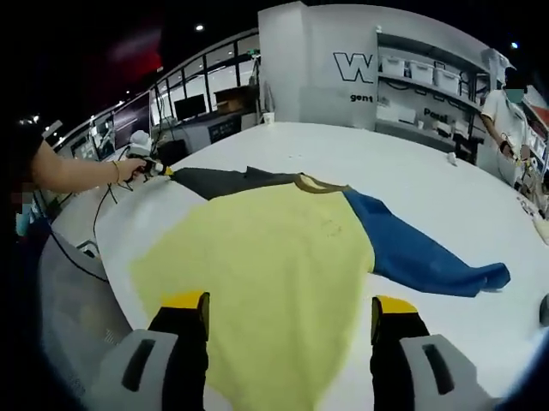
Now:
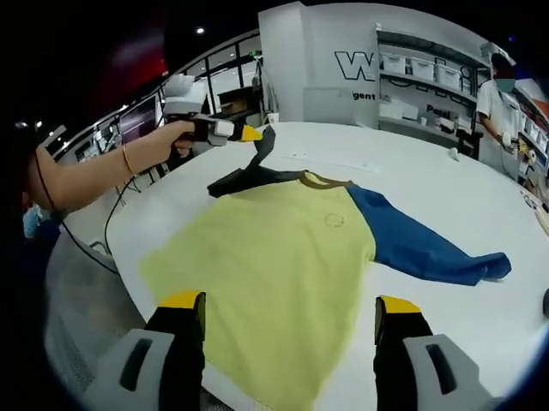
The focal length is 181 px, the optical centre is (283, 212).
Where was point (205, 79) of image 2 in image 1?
[202, 76]
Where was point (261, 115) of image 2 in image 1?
[256, 114]
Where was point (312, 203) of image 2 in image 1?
[308, 208]
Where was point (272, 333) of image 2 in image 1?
[266, 347]
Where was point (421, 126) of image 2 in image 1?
[418, 129]
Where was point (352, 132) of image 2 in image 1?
[348, 134]
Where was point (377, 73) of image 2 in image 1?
[376, 75]
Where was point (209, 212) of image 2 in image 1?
[201, 214]
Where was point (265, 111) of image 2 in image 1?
[261, 111]
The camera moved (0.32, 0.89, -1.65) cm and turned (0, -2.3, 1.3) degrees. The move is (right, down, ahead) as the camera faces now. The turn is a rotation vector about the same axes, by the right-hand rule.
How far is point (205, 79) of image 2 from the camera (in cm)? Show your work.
In image 1: (202, 76)
Lens distortion: too large to triangulate
Estimated depth ≈ 324.5 cm
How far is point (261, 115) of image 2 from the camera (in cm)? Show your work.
In image 1: (256, 114)
Lens distortion: too large to triangulate
Estimated depth ≈ 244.2 cm
